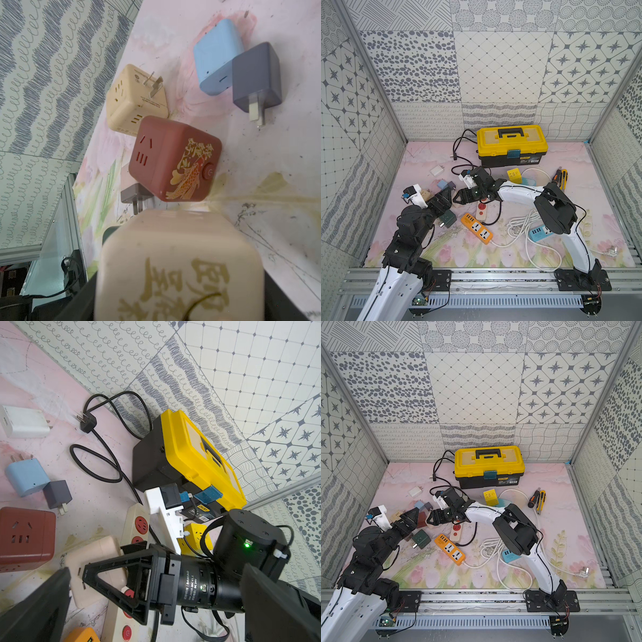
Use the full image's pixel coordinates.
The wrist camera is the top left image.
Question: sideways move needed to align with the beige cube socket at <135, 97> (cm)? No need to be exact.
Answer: Maybe 4 cm to the left.

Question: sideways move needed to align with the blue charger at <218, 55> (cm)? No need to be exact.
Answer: Maybe 3 cm to the right.

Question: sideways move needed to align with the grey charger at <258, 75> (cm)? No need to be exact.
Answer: Maybe 5 cm to the right.

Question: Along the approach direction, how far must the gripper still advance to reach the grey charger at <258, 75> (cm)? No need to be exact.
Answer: The grey charger at <258, 75>: 7 cm.

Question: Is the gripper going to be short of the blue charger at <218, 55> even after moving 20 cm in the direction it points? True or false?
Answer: false

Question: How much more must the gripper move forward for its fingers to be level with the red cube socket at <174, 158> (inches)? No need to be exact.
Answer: 2 in more.

